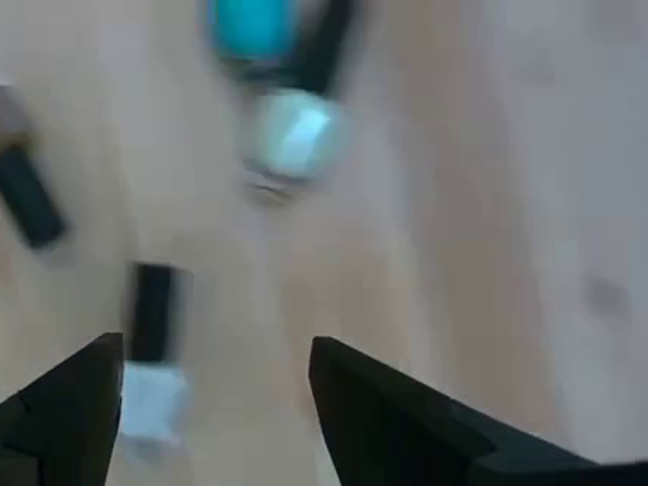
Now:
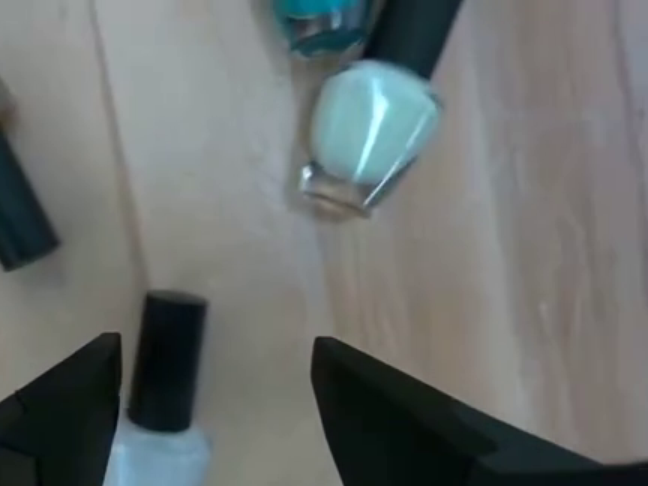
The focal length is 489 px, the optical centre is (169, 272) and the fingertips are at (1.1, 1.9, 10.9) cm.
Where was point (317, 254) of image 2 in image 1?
[263, 231]
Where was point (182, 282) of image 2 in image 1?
[163, 253]
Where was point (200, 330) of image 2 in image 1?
[177, 288]
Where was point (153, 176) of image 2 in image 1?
[139, 175]
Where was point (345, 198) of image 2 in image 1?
[279, 189]
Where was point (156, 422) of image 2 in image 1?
[146, 356]
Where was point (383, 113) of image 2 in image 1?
[295, 124]
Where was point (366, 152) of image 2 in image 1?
[285, 153]
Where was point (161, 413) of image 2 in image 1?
[149, 350]
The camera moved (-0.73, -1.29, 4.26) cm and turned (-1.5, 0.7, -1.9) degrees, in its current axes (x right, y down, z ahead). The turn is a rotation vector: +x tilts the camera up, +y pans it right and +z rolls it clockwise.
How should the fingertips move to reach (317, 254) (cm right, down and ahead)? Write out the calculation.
Same point in image 1: (263, 231)
Lens distortion: small
With the camera's turn undone = (263, 231) rotated by (1.5, -0.7, 1.9) degrees = (259, 221)
Shift in x = 259 − 317 = -58 px
Pixels from centre = 259 − 169 = 90 px
Depth = (focal length × move right − pixels from centre × move ahead) ÷ shift = (489 × (-0.73) − 90 × 4.26) ÷ (-58) = (-356.97 − 383.4) ÷ (-58) = -740.37 ÷ (-58) = 12.8 cm
Right of the camera = (x − centre x) × depth ÷ focal length = (317 − 169) × 12.8 ÷ 489 = 3.9 cm
Down from the camera = (y − centre y) × depth ÷ focal length = (254 − 272) × 12.8 ÷ 489 = -0.5 cm
Offset = (right, down, depth) − fingertips = (3.9, -0.5, 12.8) − (1.1, 1.9, 10.9) = (2.8, -2.4, 1.9) cm
Would the fingertips close on that exact spot? no
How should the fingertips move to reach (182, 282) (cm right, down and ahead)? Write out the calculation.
Same point in image 1: (163, 253)
Lens distortion: small
With the camera's turn undone = (163, 253) rotated by (1.5, -0.7, 1.9) degrees = (158, 240)
Shift in y = 240 − 282 = -42 px
Pixels from centre = 240 − 272 = -32 px
Depth = (focal length × move down − pixels from centre × move ahead) ÷ shift = (489 × (-1.29) − (-32) × 4.26) ÷ (-42) = (-630.81 − (-136.32)) ÷ (-42) = -494.49 ÷ (-42) = 11.8 cm
Right of the camera = (x − centre x) × depth ÷ focal length = (182 − 169) × 11.8 ÷ 489 = 0.3 cm
Down from the camera = (y − centre y) × depth ÷ focal length = (282 − 272) × 11.8 ÷ 489 = 0.2 cm
Offset = (right, down, depth) − fingertips = (0.3, 0.2, 11.8) − (1.1, 1.9, 10.9) = (-0.8, -1.7, 0.9) cm
Would the fingertips close on that exact spot? maybe
